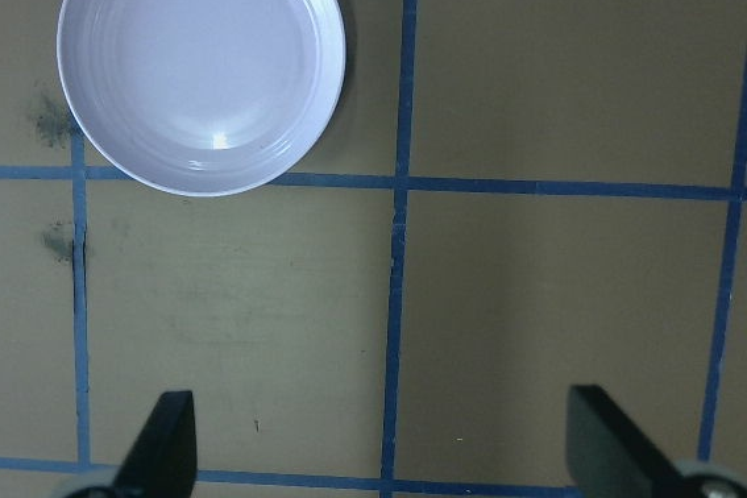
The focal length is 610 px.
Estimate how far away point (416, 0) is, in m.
0.427
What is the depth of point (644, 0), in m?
0.421
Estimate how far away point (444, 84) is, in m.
0.434
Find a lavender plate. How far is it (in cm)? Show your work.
Pixel: (203, 48)
Edges: (57, 48), (345, 48)
Size in the image = 345 - 57 = 288 px
Real size ≈ 19.8 cm
Depth = focal length * real size / size in the image = 610 * 19.8 / 288 = 41.9 cm
